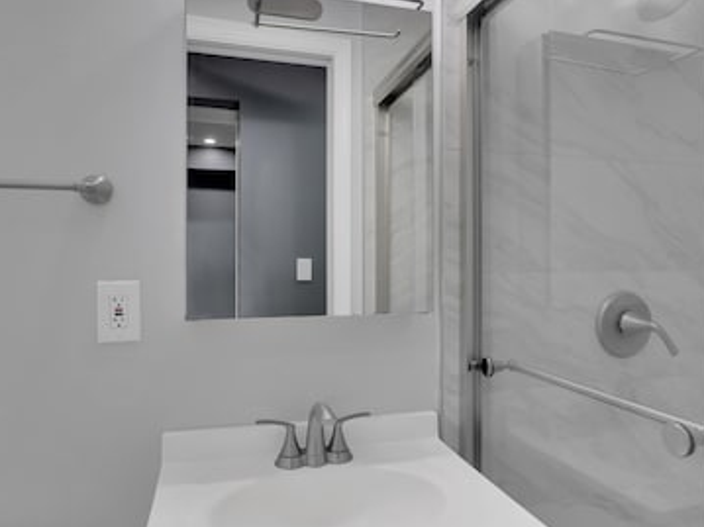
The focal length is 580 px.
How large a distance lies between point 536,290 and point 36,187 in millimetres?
996

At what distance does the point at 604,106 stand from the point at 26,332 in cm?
114

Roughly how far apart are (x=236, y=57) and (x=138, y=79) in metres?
0.20

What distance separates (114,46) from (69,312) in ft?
1.75

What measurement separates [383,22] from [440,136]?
278mm

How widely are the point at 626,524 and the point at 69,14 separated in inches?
55.9

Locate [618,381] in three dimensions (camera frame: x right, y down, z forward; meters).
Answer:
(0.47, 0.21, 0.99)

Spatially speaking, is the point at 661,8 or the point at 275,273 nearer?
the point at 661,8

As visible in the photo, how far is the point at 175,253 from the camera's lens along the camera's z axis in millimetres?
1203

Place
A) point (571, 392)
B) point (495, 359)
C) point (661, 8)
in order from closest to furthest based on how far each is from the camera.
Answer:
point (661, 8) < point (571, 392) < point (495, 359)

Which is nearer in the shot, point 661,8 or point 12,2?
point 661,8

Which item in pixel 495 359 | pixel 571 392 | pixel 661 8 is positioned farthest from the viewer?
pixel 495 359

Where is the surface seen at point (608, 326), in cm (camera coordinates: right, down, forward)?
(46, 11, 100)

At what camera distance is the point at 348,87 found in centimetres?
125

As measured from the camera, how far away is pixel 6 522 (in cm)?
114

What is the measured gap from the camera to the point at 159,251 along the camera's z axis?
1.19m

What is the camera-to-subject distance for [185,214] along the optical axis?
46.9 inches

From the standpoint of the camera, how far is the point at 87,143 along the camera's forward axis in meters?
1.17

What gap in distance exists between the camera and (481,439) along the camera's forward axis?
133cm

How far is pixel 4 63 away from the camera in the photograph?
113 cm

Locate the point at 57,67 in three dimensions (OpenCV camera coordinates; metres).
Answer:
(-0.56, -0.38, 1.15)

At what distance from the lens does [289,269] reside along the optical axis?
1224 millimetres

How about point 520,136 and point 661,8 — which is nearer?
point 661,8
